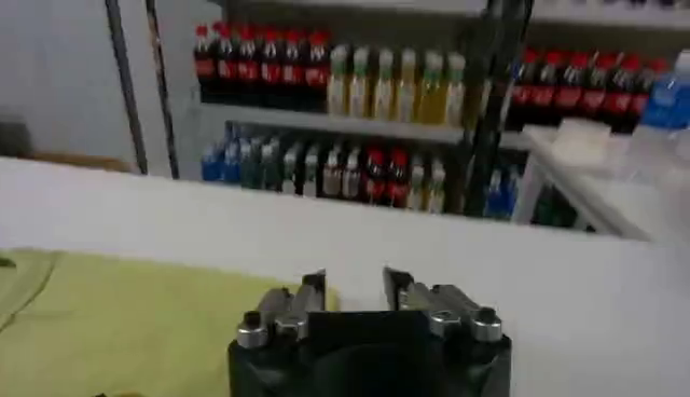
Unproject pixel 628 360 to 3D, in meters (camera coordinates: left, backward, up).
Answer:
(-0.202, -0.256, -0.113)

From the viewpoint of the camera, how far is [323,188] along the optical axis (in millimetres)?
1215

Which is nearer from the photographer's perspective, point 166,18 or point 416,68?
point 416,68

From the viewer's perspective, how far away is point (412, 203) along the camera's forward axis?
1191 millimetres

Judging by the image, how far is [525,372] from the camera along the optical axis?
241 mm

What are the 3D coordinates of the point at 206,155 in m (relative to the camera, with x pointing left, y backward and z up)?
(0.493, -1.229, 0.170)

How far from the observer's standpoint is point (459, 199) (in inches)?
43.66

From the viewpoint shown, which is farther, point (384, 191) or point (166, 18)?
point (166, 18)

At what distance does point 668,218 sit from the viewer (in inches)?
19.00

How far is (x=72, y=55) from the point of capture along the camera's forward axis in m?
1.738

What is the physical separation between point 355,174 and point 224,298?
0.916 meters

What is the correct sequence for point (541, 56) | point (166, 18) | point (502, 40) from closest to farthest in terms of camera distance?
point (502, 40)
point (541, 56)
point (166, 18)

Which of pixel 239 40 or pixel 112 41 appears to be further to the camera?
pixel 112 41

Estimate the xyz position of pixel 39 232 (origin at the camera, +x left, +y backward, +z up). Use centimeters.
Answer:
(30.6, -34.8, -2.7)

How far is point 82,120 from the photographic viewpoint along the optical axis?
188.0cm

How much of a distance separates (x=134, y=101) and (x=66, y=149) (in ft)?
1.869

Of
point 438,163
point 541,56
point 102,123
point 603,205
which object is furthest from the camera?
point 102,123

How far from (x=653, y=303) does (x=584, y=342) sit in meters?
0.106

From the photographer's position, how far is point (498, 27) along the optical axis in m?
0.870

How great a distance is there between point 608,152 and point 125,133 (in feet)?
6.830

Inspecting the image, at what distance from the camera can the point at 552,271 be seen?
1.148 ft

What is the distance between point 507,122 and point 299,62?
2.139 feet

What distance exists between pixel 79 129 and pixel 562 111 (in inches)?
89.17
